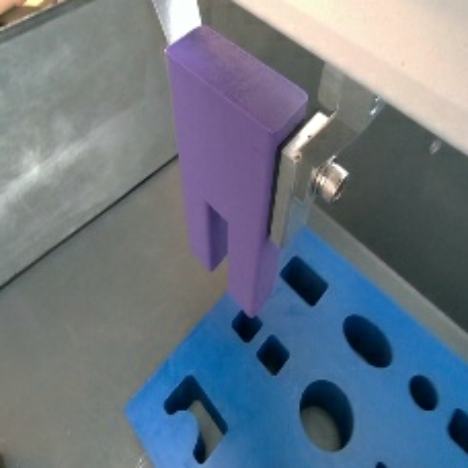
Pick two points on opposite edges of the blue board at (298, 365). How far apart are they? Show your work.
Actual size ≈ 25.8 cm
Edges: (165, 365), (464, 365)
Size in pixels = 464 - 165 = 299 px
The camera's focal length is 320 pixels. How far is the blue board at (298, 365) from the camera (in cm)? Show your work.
Distance = focal length * actual size / size in pixels = 320 * 25.8 / 299 = 27.6 cm
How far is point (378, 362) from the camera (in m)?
0.31
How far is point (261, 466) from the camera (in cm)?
24.3
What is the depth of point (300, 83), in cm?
40.1
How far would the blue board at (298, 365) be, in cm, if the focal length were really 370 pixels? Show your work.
Distance = focal length * actual size / size in pixels = 370 * 25.8 / 299 = 31.9 cm
